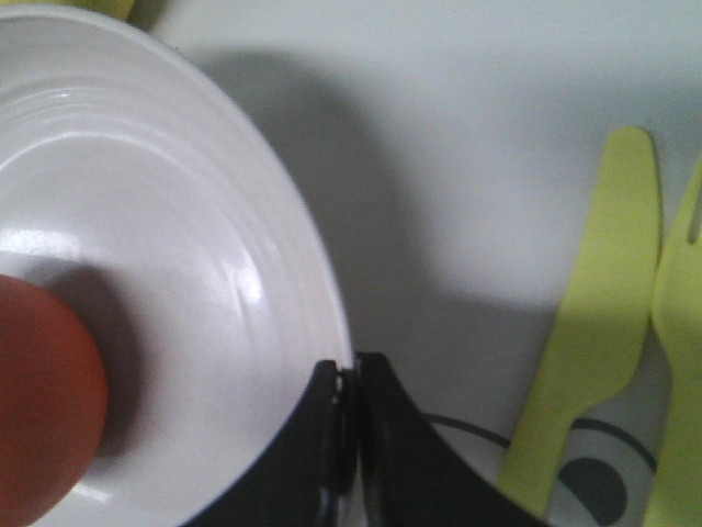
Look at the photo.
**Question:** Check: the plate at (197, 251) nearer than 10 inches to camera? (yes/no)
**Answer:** yes

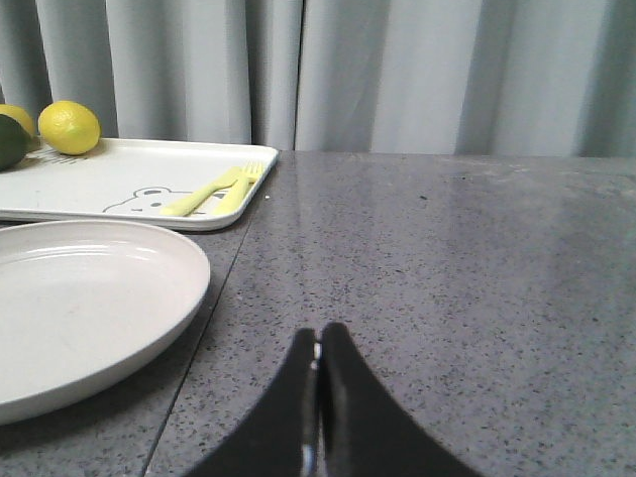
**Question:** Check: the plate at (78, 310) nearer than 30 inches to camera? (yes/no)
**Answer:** yes

